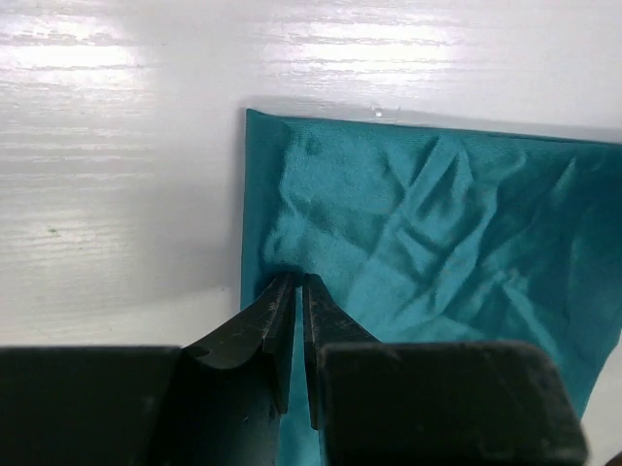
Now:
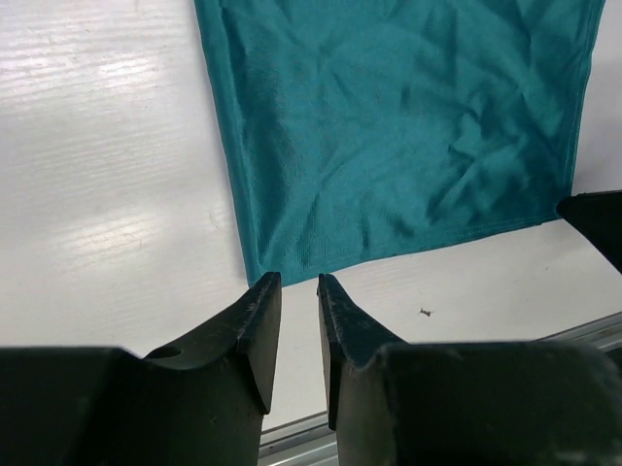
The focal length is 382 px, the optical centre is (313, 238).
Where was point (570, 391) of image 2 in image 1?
on the gripper
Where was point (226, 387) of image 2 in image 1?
on the gripper
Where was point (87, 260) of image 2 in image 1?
out of view
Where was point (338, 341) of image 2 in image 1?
on the gripper
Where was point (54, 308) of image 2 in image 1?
out of view
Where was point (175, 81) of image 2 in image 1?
hidden
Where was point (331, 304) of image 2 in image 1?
on the gripper
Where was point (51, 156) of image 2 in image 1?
hidden
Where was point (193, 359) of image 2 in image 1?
on the gripper
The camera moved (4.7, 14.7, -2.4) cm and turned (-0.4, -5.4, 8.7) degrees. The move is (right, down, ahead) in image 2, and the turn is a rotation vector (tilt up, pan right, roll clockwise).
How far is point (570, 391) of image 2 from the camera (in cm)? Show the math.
Same point in image 1: it moves with the camera, so can't triangulate
Estimated depth ≈ 3.2 cm
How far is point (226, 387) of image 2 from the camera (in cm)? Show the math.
Same point in image 1: it moves with the camera, so can't triangulate
Estimated depth ≈ 7.2 cm
